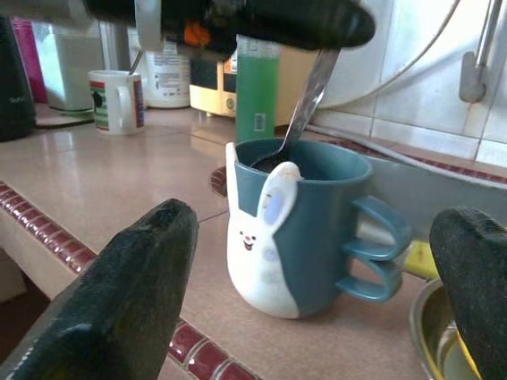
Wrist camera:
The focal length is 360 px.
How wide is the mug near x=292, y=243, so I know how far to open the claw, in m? Approximately 0.096 m.
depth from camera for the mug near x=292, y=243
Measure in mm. Approximately 180 mm.
